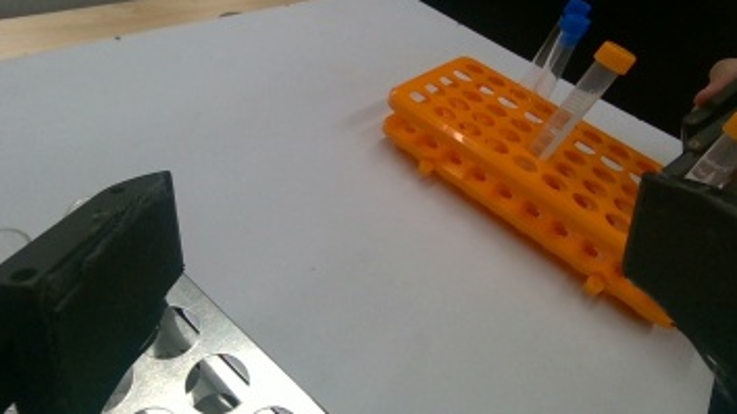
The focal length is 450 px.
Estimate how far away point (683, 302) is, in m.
0.08
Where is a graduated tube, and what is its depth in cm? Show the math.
Position in the image: (613, 59)
Endpoints: (530, 150), (623, 48)
Span in the image = √((623 - 530)² + (150 - 48)²) = 138 px
Real span ≈ 8.4 cm
Depth = focal length · real span / span in the image = 450 · 8.4 / 138 = 27.4 cm
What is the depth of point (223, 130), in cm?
33.9
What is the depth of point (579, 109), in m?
0.29
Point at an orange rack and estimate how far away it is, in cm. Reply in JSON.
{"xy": [465, 121], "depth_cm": 33.1}
